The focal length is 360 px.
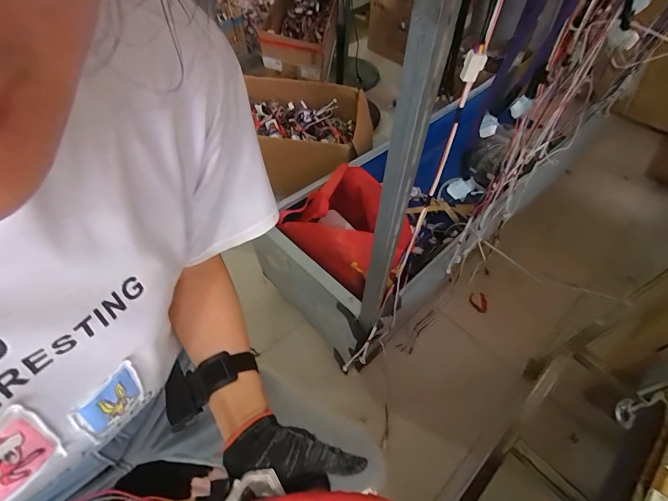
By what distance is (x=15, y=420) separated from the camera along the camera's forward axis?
0.663ft

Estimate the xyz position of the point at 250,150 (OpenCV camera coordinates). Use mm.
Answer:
(-78, -95, 337)

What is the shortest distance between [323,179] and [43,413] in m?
0.967

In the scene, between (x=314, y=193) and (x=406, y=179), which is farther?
(x=314, y=193)

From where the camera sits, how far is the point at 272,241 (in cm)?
95.8

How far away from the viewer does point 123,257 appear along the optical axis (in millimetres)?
234

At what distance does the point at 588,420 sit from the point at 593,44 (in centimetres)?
98.3

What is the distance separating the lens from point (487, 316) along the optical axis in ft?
4.056

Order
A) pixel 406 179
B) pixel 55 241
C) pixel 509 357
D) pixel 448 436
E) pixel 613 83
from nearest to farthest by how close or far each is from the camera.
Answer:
pixel 55 241
pixel 406 179
pixel 448 436
pixel 509 357
pixel 613 83

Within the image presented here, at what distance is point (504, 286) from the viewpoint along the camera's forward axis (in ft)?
4.191

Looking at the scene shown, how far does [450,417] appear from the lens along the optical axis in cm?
106.7

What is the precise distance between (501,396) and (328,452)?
946mm

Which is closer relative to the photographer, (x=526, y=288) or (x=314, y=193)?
(x=314, y=193)

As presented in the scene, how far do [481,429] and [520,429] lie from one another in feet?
0.360

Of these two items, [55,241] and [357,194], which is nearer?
[55,241]

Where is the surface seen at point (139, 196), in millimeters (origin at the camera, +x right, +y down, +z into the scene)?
(-126, -35, 232)

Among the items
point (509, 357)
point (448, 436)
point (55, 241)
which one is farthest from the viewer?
point (509, 357)

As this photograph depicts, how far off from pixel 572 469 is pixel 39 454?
3.995ft

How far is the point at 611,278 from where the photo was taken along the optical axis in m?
1.618

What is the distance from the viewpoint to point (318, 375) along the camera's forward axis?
1123 millimetres

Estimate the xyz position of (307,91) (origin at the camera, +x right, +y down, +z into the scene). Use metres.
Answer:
(-0.124, -0.743, 1.670)

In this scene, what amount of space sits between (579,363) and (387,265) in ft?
2.299

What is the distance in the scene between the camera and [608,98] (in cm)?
163.1
